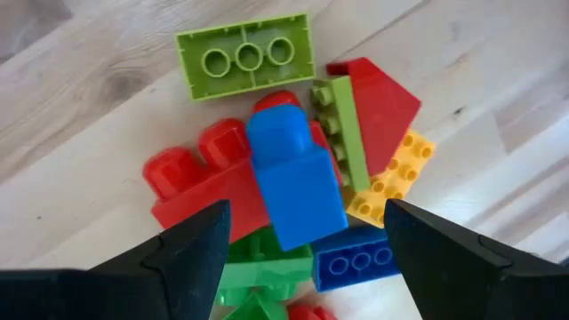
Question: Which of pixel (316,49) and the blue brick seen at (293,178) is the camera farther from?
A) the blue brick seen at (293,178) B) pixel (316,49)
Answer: B)

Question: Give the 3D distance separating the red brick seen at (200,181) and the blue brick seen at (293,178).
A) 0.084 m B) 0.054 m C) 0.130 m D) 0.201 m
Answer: B)

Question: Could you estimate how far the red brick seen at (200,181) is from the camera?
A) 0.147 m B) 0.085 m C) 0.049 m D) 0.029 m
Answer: A)

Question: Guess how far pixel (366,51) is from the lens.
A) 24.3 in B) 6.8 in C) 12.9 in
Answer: B)

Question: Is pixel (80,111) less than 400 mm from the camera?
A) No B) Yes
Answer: B)

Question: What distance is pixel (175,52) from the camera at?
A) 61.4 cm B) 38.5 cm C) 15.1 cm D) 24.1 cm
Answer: C)

